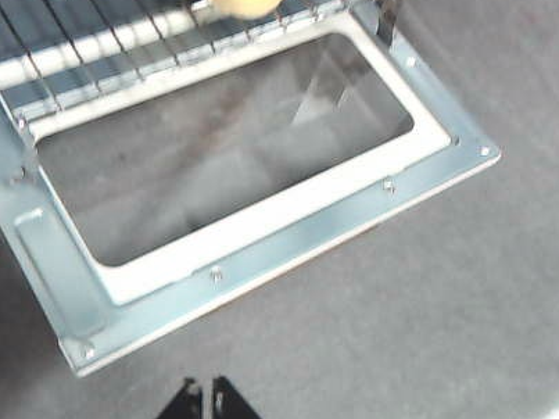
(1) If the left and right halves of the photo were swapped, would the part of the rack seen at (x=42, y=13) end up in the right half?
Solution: yes
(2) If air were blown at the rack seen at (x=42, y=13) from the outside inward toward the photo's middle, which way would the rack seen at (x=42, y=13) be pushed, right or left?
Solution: right
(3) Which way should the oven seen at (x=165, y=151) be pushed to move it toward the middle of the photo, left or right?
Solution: right
